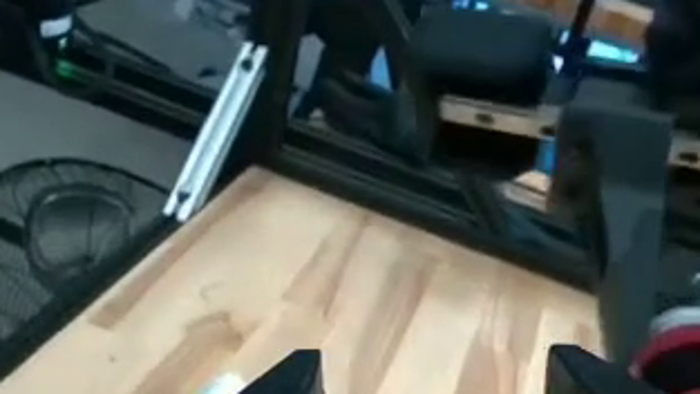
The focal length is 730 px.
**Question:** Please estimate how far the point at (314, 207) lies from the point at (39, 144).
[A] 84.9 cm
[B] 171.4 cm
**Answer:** [B]

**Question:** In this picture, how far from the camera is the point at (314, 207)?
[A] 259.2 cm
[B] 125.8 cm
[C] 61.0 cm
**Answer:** [C]

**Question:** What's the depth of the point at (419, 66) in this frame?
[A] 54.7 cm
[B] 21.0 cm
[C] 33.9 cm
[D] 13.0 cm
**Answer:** [B]

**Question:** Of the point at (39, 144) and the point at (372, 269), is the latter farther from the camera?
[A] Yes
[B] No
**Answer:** [B]

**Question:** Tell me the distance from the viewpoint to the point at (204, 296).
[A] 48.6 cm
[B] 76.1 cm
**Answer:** [A]

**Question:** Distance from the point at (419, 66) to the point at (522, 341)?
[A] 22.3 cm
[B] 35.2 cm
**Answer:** [B]

